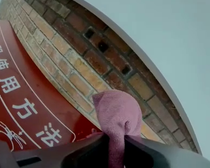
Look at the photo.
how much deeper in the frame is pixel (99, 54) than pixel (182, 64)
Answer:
Around 17.5 centimetres, I think.
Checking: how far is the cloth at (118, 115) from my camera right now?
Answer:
It's about 9.3 centimetres away.
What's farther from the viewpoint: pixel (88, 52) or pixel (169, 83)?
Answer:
Pixel (88, 52) lies farther out.
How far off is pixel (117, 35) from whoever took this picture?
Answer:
26.5 centimetres from the camera.
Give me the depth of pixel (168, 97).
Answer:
Somewhere near 25.7 centimetres.
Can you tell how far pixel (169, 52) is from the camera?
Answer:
Pixel (169, 52) sits about 12.7 centimetres away.
